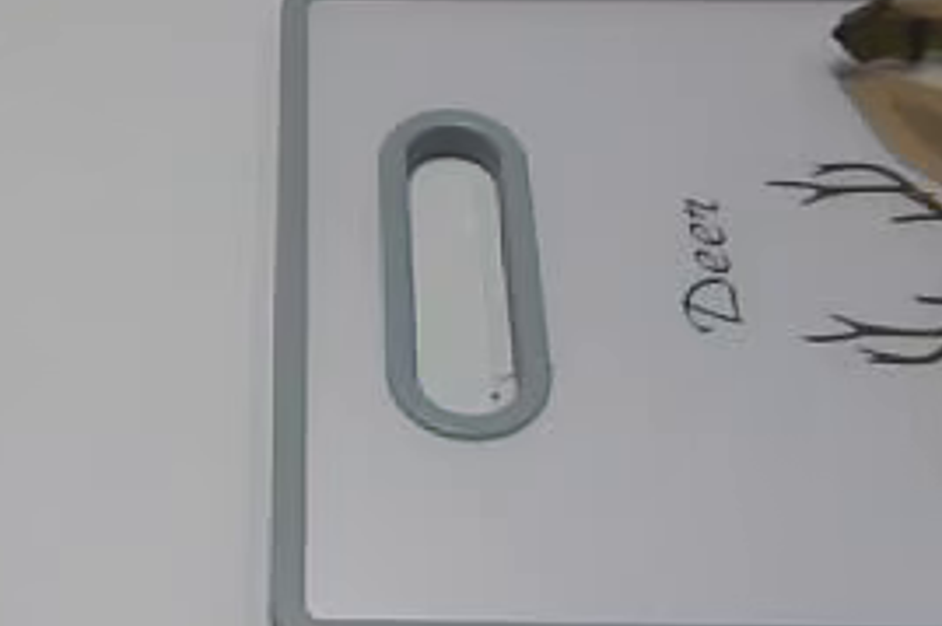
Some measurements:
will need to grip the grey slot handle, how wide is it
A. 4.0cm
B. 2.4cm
A

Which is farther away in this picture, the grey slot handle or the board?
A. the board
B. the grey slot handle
B

